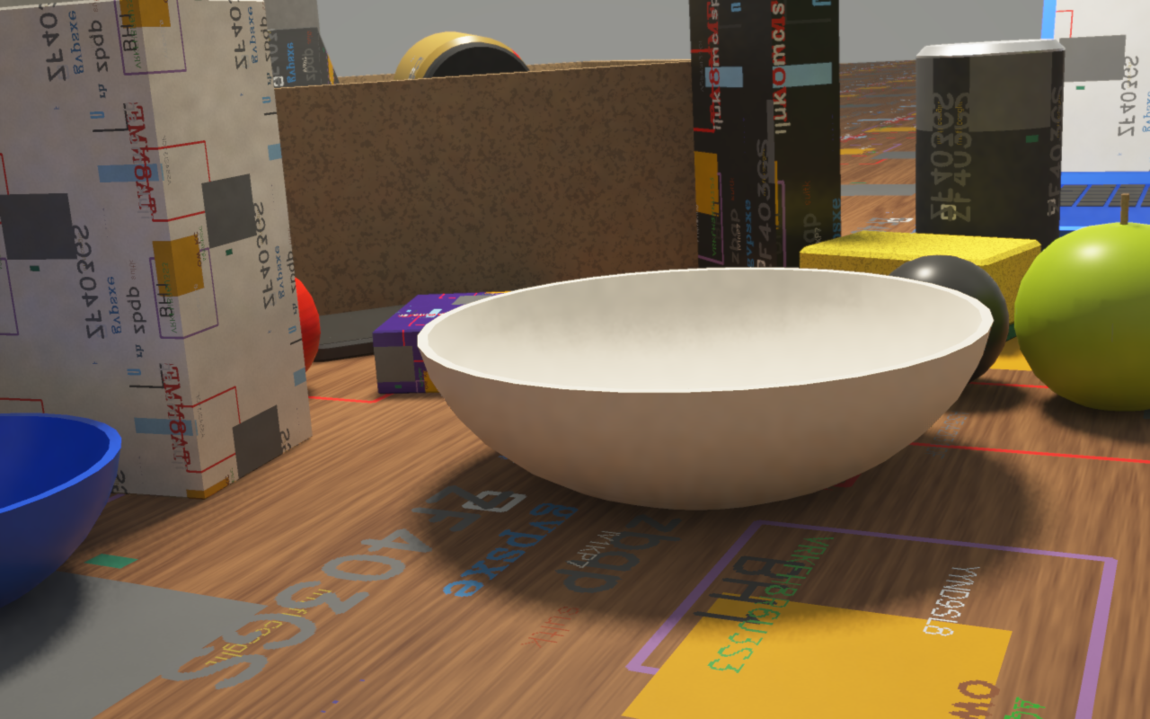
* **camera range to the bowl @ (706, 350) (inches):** 18.6
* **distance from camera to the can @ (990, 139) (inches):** 22.9
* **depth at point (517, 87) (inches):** 26.4
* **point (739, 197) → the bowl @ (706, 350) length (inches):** 7.1
